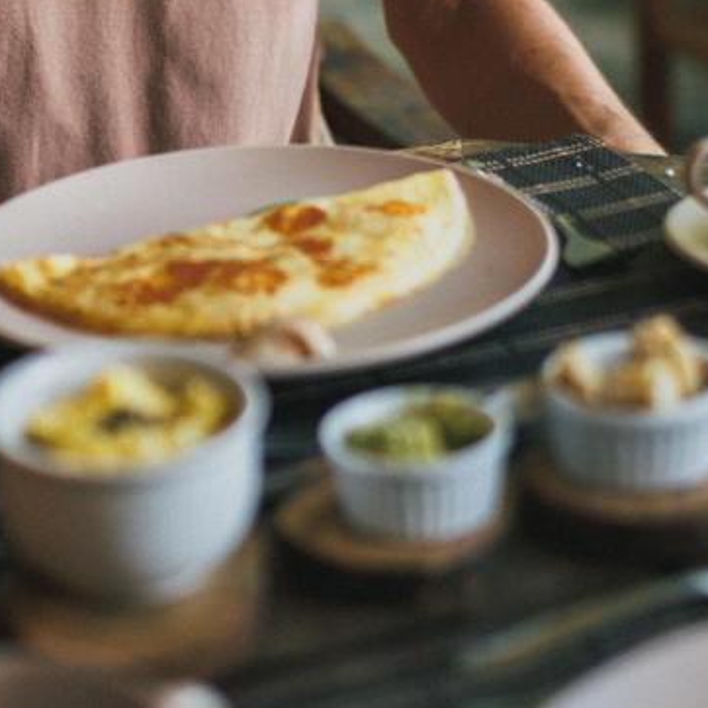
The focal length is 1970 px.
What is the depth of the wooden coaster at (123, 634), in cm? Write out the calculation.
Edges: (14, 631), (267, 573)
Actual size ≈ 11.1 cm
Size in the image = √((267 − 14)² + (631 − 573)²) = 260 px
Distance from the camera = focal length × actual size ÷ size in the image = 1970 × 11.1 ÷ 260 = 84.1 cm
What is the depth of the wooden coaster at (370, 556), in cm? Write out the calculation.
Edges: (274, 514), (500, 539)
Actual size ≈ 10.2 cm
Size in the image = √((500 − 274)² + (539 − 514)²) = 227 px
Distance from the camera = focal length × actual size ÷ size in the image = 1970 × 10.2 ÷ 227 = 88.5 cm
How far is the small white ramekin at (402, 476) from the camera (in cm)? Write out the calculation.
Edges: (317, 444), (513, 444)
Actual size ≈ 8.8 cm
Size in the image = 513 − 317 = 196 px
Distance from the camera = focal length × actual size ÷ size in the image = 1970 × 8.8 ÷ 196 = 88.4 cm
